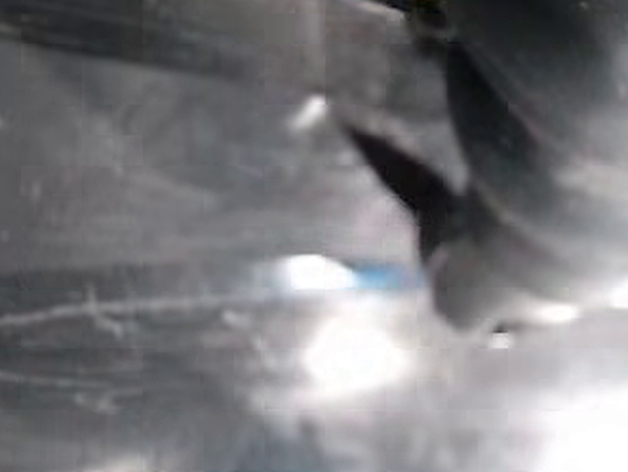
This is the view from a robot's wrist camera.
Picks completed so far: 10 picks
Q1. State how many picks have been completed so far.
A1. 10 picks

Q2. Let me know the depth of the surface at (21, 61). I need it in millimeters. No need to be exact. Just the number.
A2. 100

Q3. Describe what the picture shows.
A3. A blurry close-up shows a dark, shiny object with a pointed projection on the right, against a scuffed grey surface with bright glare and a small streak of blue.

Q4. Find the distance between the point @ (160, 370) and the surface at (120, 86). I need it in millimeters. No need to be exact. Just the number.
A4. 63

Q5. What's the camera depth reading for the surface at (48, 265) in millimeters? No need to be exact. Just the number.
A5. 116

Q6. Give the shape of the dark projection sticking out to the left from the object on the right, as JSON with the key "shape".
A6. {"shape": "pointed, tapering"}

Q7. What's the distance to the point @ (160, 370) from the camera position in millimeters? No need to be exact. Just the number.
A7. 135

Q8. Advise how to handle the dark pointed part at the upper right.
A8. Move slowly around its pointed end and avoid knocking it against the surface nearby.

